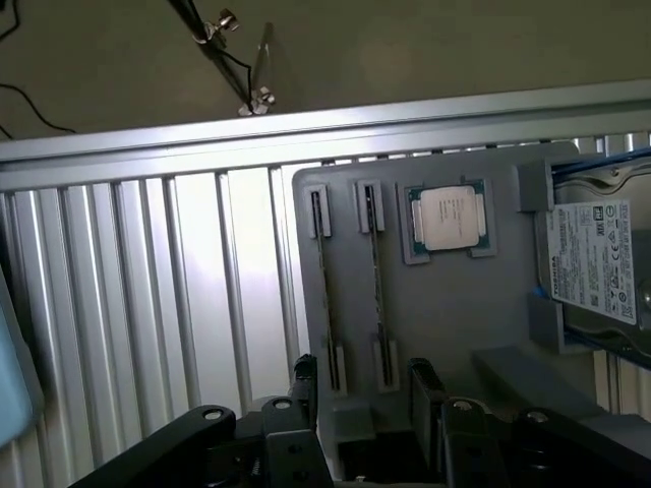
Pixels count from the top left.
What's the depth to the white label seen at 595,259? Roughly is fine. Don't use digits.
two hundred sixteen millimetres

Give the depth of the grey parts holder seen at 458,325 relative to the camera. Roughly is fine. Don't use digits.
two hundred eighty-nine millimetres

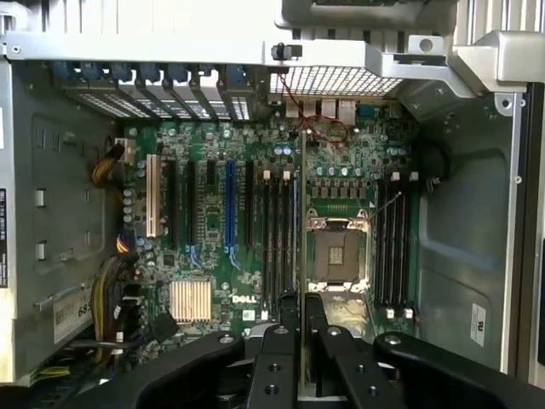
What's the depth to the point at 179,266? Roughly is fine. Don't use digits.
three hundred sixty-four millimetres

Give the depth of the green motherboard seen at 214,256 relative to the camera. Roughly is fine. Don't use digits.
three hundred sixty-five millimetres

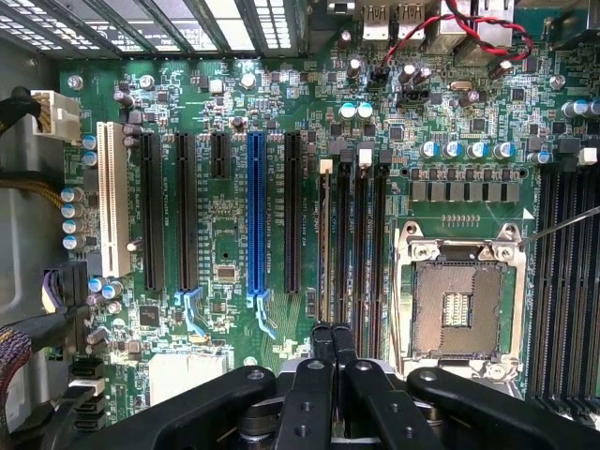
What's the depth to the ram seen at 326,245? Roughly is fine. Don't use digits.
two hundred eleven millimetres

Give the depth of the empty processor socket seen at 458,305 relative to the camera. Roughly is fine. Don't use digits.
two hundred thirteen millimetres

